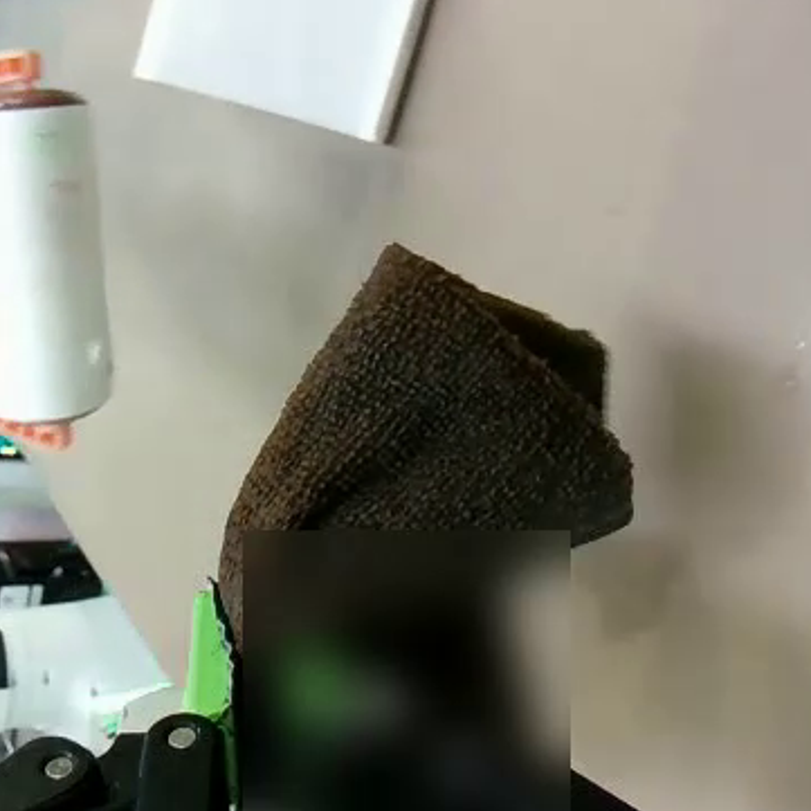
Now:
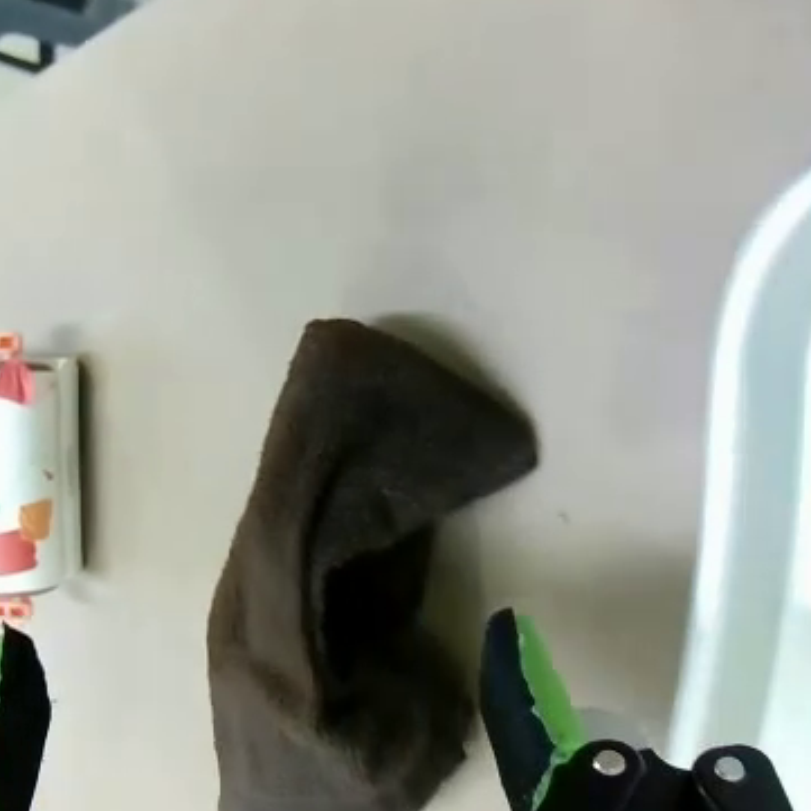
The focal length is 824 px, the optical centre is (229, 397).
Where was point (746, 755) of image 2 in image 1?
on the gripper
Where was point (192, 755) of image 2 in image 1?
hidden
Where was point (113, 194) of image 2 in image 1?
out of view
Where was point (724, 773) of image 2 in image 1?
on the gripper
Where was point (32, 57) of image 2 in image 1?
out of view
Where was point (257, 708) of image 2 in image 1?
moved
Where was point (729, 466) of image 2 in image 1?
out of view
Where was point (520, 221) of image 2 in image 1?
out of view
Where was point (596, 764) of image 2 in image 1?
on the gripper
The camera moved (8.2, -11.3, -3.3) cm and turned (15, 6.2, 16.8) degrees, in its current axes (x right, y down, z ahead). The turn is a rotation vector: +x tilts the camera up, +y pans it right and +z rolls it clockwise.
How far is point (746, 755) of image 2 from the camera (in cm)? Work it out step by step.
Same point in image 1: it moves with the camera, so can't triangulate
Depth ≈ 8.6 cm
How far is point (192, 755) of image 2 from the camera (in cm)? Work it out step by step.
Same point in image 1: hidden, so can't triangulate
Depth ≈ 33.8 cm
